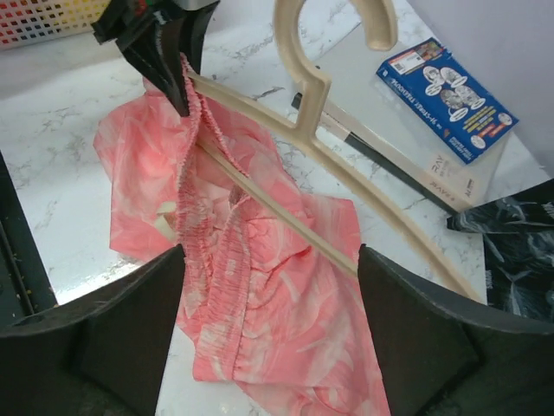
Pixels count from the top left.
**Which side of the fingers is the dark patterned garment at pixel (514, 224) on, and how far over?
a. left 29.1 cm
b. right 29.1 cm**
b

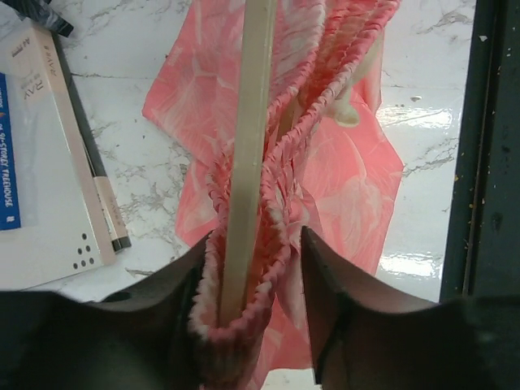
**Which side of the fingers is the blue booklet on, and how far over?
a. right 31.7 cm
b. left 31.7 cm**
b

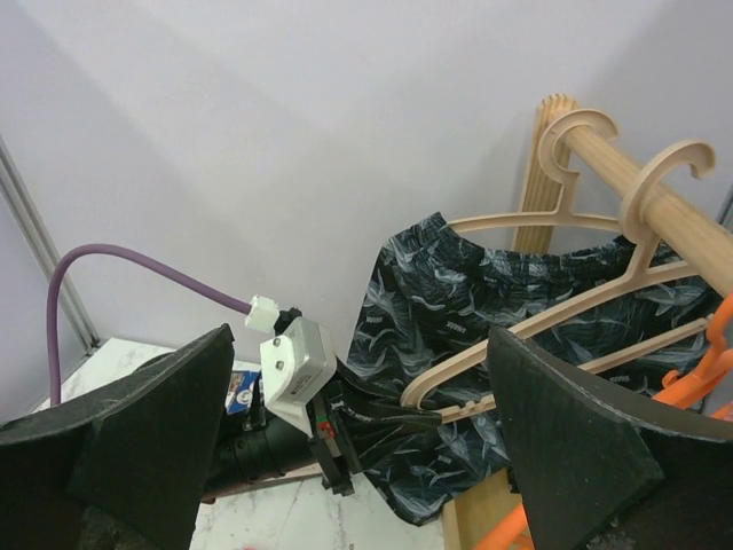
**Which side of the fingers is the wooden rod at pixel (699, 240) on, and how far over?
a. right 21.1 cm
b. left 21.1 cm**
a

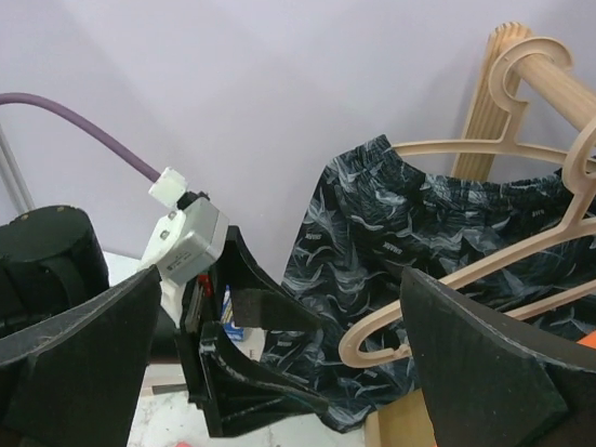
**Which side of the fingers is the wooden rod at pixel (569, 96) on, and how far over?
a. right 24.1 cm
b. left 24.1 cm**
a

